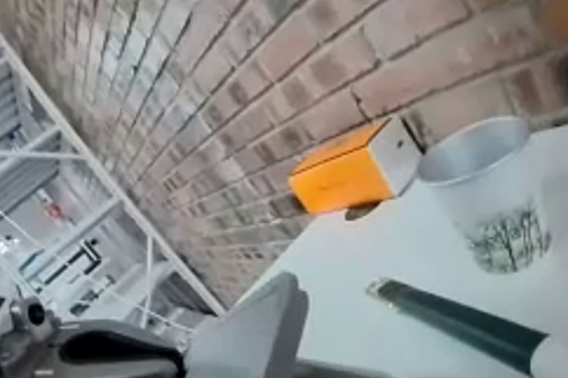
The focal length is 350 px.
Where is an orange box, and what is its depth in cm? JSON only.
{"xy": [350, 177], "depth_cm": 42.9}
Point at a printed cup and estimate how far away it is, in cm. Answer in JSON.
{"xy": [498, 200], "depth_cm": 17.3}
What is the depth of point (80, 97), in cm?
119.3
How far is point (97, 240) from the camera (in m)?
2.970
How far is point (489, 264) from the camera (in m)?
0.207
